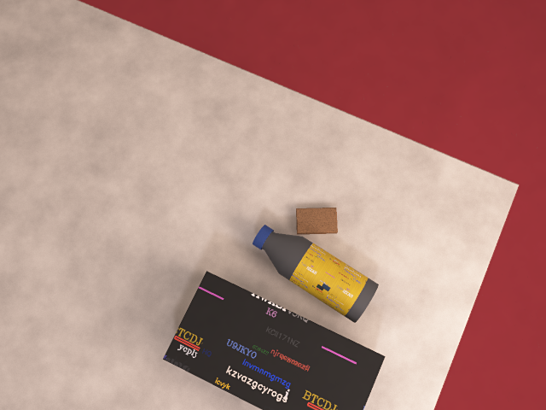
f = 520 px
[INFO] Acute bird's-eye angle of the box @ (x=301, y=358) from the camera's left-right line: 25°
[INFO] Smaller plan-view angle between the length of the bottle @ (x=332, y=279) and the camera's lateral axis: 33°
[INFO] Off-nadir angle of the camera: 14°
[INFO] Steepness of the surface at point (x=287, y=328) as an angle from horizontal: 0°
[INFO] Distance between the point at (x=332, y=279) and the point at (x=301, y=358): 3.9 inches
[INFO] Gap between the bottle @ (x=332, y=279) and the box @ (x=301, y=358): 0.9 inches
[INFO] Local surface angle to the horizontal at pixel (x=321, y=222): 0°
